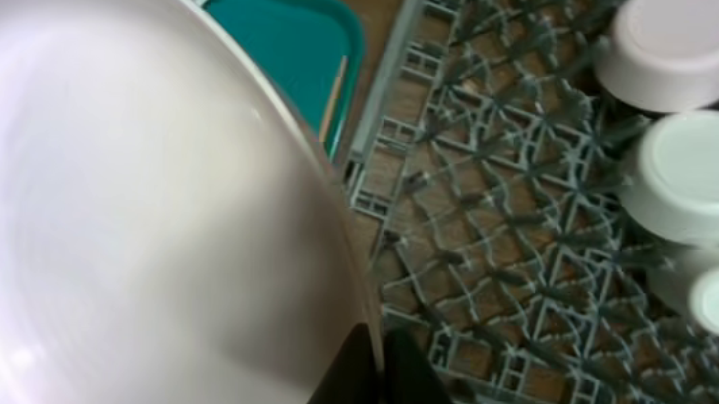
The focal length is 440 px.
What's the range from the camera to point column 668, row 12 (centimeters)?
35.8 cm or so.

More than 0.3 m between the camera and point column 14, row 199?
nope

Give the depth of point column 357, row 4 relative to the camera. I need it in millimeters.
435 mm or so.

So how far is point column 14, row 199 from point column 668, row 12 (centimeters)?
Around 46.0 cm.

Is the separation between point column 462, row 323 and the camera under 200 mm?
nope

